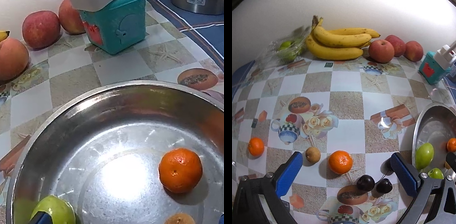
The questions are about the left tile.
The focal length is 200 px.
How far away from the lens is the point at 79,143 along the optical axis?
0.201 meters

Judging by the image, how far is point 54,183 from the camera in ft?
0.599

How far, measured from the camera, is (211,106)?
0.166m

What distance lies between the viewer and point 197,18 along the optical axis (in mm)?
324

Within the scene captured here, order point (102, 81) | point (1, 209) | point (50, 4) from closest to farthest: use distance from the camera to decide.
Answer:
point (1, 209) → point (102, 81) → point (50, 4)

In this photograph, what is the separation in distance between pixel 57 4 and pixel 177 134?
35.9 centimetres

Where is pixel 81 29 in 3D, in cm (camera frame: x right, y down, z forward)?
(-5.6, -15.1, 33.7)

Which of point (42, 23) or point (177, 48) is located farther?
point (42, 23)

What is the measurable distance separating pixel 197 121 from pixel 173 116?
0.082 feet

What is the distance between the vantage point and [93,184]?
0.579 feet

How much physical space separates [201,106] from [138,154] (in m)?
0.075

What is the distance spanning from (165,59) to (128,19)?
7.4 cm

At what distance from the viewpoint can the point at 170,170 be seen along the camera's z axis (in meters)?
0.142

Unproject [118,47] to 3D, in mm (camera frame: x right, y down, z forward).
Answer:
(8, -94, 278)

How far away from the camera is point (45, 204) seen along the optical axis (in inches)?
5.57

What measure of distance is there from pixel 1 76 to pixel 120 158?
0.246m

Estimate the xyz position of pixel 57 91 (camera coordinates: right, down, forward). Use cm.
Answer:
(-7.2, -3.0, 26.1)

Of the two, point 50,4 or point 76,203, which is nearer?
point 76,203

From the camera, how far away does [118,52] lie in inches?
11.23

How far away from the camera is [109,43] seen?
0.271m

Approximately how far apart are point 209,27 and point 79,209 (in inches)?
13.52

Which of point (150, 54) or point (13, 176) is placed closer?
point (13, 176)

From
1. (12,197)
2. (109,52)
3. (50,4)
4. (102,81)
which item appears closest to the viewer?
(12,197)
